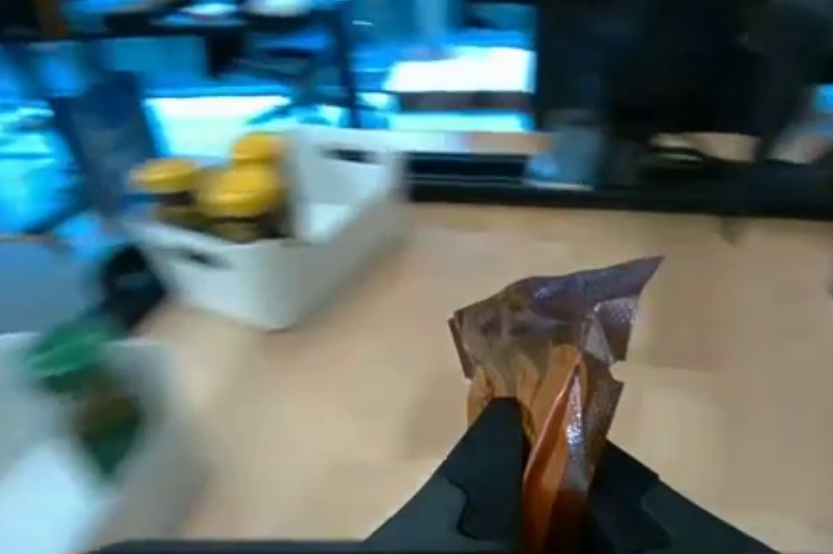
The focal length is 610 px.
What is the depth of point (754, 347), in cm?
40.2
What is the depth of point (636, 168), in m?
0.552
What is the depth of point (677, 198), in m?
0.532
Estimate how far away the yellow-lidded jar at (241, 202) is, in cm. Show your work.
True size ~ 5.1 cm
Endpoints: (241, 168), (241, 242)
Size in the image = 242 - 168 = 74 px
Depth = focal length * true size / size in the image = 610 * 5.1 / 74 = 42.0 cm
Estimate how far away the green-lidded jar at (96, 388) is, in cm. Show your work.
True size ~ 6.6 cm
Endpoints: (54, 328), (134, 442)
Size in the image = sqrt((134 - 54)**2 + (442 - 328)**2) = 139 px
Depth = focal length * true size / size in the image = 610 * 6.6 / 139 = 29.0 cm
